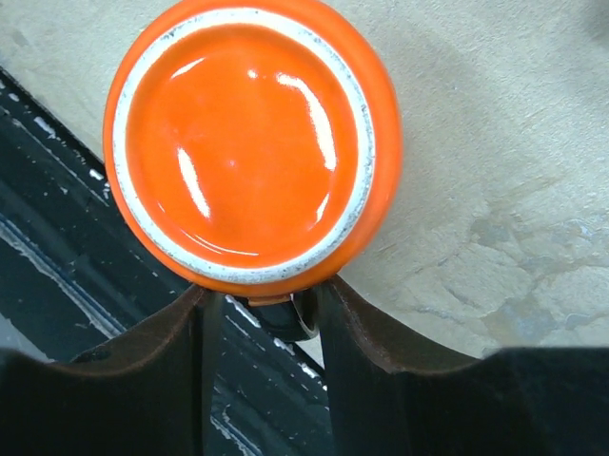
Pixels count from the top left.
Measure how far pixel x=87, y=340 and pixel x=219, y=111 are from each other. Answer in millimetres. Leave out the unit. 179
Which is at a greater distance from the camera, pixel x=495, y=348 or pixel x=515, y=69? pixel x=495, y=348
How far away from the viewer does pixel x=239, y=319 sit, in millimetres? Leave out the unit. 209
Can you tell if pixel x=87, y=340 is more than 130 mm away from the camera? yes
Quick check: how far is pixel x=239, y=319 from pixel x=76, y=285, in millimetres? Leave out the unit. 92
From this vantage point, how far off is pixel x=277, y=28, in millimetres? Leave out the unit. 97
